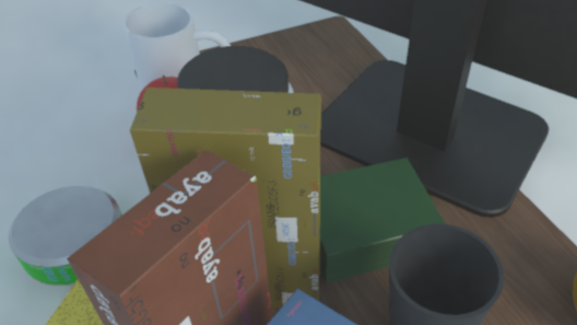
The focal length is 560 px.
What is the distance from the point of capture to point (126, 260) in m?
0.274

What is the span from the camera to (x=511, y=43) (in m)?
0.474

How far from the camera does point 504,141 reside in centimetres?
56.6

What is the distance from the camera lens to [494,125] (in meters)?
0.585

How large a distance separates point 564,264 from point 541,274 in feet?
0.084

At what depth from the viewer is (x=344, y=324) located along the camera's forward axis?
334mm

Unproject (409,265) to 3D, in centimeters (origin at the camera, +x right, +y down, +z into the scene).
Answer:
(8.5, 7.3, 38.8)

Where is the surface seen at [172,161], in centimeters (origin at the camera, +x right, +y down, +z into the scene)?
(-6.7, 0.0, 34.2)

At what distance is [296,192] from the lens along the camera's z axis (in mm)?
352

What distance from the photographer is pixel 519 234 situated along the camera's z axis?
19.36 inches

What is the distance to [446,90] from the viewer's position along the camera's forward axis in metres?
0.513

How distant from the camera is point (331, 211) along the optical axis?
1.534 ft

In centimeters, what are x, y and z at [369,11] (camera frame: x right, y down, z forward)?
(7.9, -14.5, 54.6)
